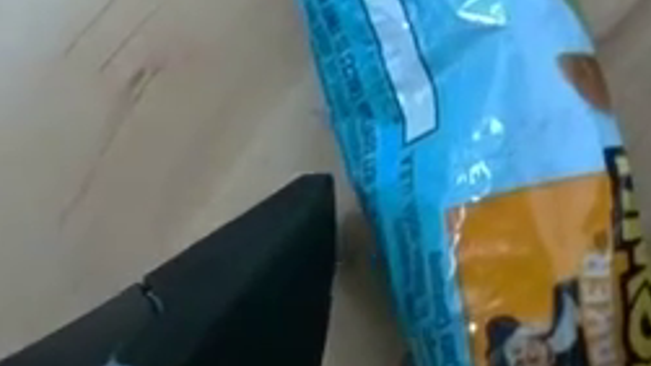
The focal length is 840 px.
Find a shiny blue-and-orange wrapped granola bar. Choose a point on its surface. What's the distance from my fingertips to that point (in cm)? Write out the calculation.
Where the fingertips would meet: at (523, 212), depth ≈ 11.0 cm
Shiny blue-and-orange wrapped granola bar: at (452, 84), depth ≈ 8.8 cm
Ahead = object depth − fingertip depth = 8.8 − 11.0 = -2.2 cm
Right of the fingertips ≈ -0.9 cm
Down from the fingertips ≈ -1.7 cm
Distance = √(ahead² + right² + down²) = √((-2.2)² + (-0.9)² + (-1.7)²) = 2.9 cm
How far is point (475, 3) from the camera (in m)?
0.09
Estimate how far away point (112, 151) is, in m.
0.12
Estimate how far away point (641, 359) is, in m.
0.08
